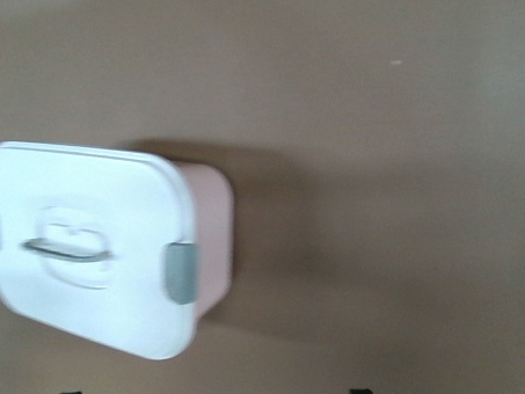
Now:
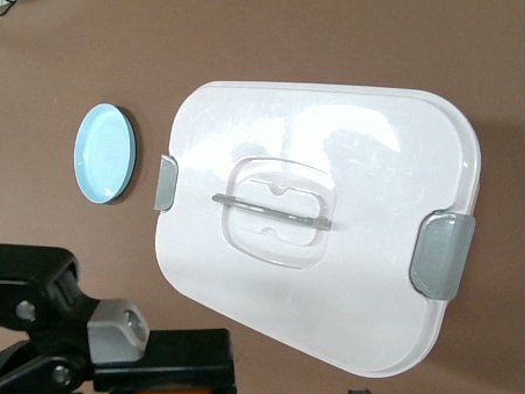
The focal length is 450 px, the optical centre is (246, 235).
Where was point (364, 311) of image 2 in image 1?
[144, 315]
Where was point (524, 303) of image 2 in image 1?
[275, 278]
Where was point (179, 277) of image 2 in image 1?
[18, 303]
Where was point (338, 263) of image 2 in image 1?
[122, 283]
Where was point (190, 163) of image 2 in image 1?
[7, 212]
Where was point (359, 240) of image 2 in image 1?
[131, 266]
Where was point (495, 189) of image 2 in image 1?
[245, 198]
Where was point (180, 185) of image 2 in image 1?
[2, 230]
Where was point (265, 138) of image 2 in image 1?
[55, 191]
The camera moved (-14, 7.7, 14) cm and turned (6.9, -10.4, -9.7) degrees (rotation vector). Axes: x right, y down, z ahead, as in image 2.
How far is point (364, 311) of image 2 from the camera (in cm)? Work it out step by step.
Match in image 1: (144, 315)
Lens distortion: small
Corrected for the turn = (144, 315) rotated by (-6.9, 10.4, 9.7) degrees = (209, 358)
Disparity in x = 209 - 364 = -155 px
Pixels from centre = 209 - 246 = -37 px
Depth = (focal length × move right - pixels from centre × move ahead) / disparity = (450 × (-14) - (-37) × 14) / (-155) = (-6300 - (-518)) / (-155) = -5782 / (-155) = 37.3 cm
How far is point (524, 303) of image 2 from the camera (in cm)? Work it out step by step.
Match in image 1: (275, 278)
Lens distortion: small
Corrected for the turn = (275, 278) rotated by (-6.9, 10.4, 9.7) degrees = (347, 347)
Disparity in x = 347 - 524 = -177 px
Pixels from centre = 347 - 246 = 101 px
Depth = (focal length × move right - pixels from centre × move ahead) / disparity = (450 × (-14) - 101 × 14) / (-177) = (-6300 - 1414) / (-177) = -7714 / (-177) = 43.6 cm
